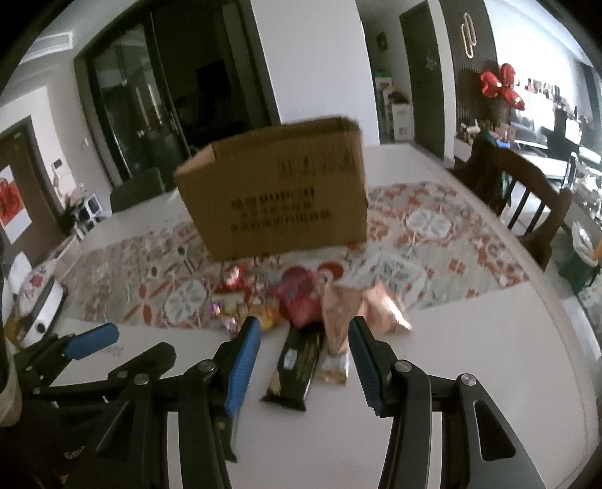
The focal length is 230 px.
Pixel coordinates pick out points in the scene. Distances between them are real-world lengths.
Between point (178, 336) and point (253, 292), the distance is eleven centimetres.
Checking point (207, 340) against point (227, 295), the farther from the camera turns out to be point (227, 295).
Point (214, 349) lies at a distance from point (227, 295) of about seven centimetres.
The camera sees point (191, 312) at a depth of twenty-seven centimetres.
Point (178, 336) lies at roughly twenty-five centimetres from the camera.
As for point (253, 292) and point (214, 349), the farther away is point (253, 292).
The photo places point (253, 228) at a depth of twenty-nine centimetres.
